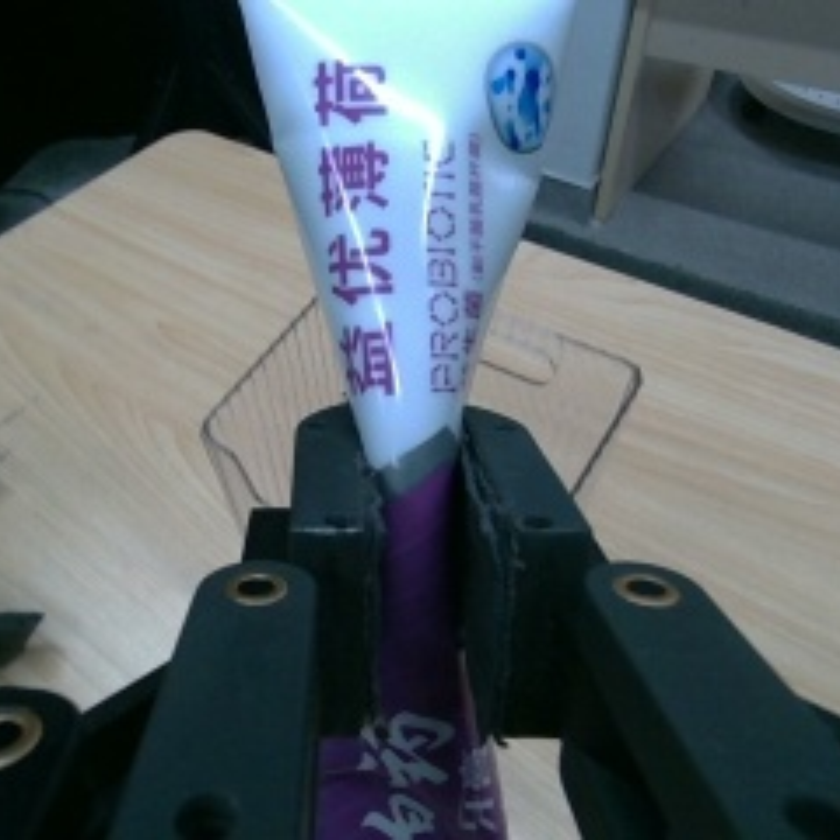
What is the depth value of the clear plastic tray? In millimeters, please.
247 mm

